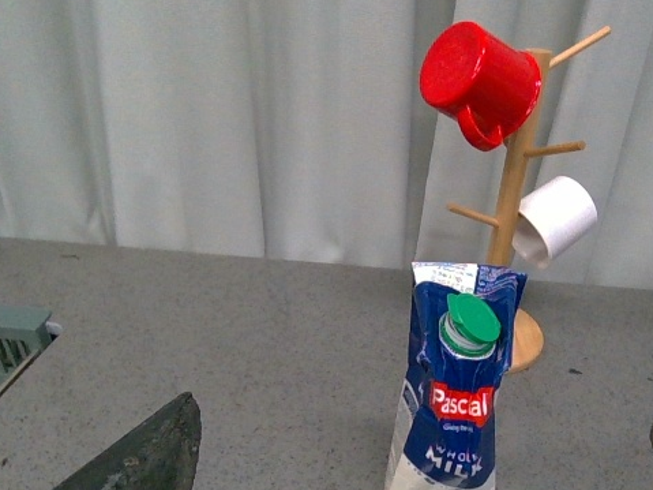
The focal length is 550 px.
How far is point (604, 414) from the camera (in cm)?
51.2
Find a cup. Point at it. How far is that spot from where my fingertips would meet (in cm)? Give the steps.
Where the fingertips would meet: pixel (421, 429), depth ~ 10.2 cm
Cup: pixel (480, 81), depth ~ 39.3 cm
Ahead = object depth - fingertip depth = 39.3 - 10.2 = 29.1 cm
Right of the fingertips ~ 6.9 cm
Down from the fingertips ~ -19.0 cm
Total distance = sqrt(ahead**2 + right**2 + down**2) = sqrt(29.1**2 + 6.9**2 + (-19.0)**2) = 35.4 cm
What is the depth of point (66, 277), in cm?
65.7
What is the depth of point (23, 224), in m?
0.725
